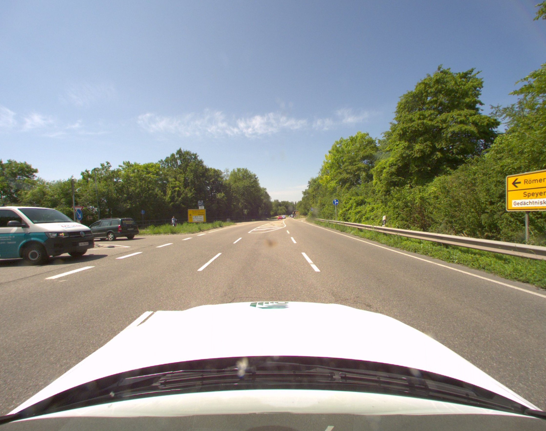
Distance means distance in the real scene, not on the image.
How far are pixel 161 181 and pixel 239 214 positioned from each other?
28.6m

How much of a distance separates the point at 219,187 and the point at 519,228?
5311 cm

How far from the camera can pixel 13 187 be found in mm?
29824

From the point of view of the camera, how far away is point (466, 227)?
9.80 m

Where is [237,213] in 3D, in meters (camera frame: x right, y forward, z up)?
(-9.88, 65.38, 0.64)

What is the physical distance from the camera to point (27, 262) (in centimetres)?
719

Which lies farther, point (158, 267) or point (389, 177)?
point (389, 177)

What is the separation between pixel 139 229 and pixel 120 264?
9988mm

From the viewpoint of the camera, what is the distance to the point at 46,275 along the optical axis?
582 cm

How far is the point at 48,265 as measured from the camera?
7044 mm

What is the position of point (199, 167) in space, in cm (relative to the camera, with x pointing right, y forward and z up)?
(-1434, 4578, 931)

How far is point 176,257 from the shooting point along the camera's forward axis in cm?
836

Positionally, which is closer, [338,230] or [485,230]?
[485,230]

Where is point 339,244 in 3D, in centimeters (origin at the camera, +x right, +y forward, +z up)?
(313, 1133, -133)

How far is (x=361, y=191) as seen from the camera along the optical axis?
26191 mm

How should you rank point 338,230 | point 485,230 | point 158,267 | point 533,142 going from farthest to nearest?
point 338,230 → point 485,230 → point 533,142 → point 158,267

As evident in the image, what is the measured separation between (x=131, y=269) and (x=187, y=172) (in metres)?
43.7

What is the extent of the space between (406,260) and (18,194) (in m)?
43.7

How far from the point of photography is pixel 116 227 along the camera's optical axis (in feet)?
48.9

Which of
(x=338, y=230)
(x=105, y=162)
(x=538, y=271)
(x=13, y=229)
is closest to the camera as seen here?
(x=538, y=271)

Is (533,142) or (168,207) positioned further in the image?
(168,207)

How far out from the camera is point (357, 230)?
16.0 meters

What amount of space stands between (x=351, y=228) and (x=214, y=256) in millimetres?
12239
